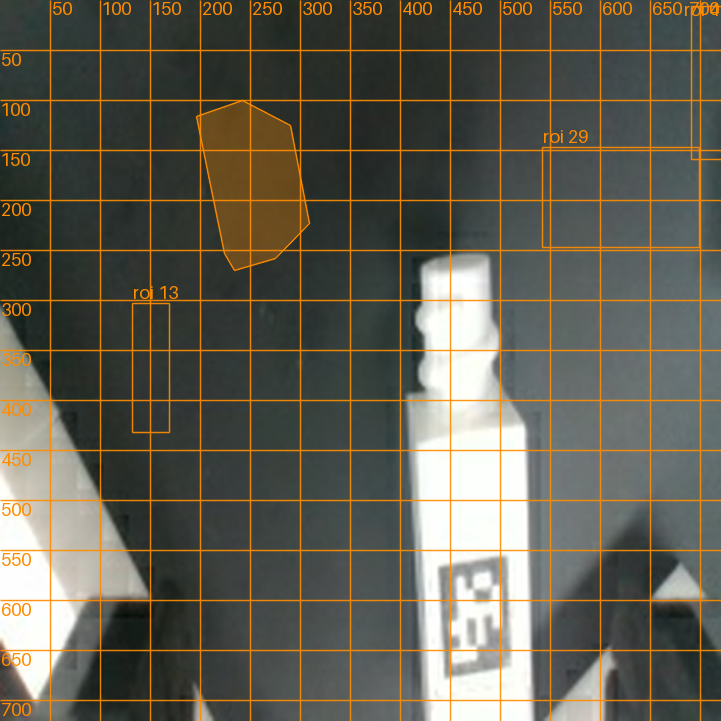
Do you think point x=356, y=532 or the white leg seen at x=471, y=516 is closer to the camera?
The white leg seen at x=471, y=516
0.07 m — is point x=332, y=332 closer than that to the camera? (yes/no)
No
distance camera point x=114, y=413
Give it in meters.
0.17 m
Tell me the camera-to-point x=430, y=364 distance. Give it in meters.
0.15 m
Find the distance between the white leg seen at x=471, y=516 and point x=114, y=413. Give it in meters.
0.12 m
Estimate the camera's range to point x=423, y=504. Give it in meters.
0.14 m
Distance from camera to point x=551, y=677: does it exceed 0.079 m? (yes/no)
Yes
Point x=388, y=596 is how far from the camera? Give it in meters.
0.17 m
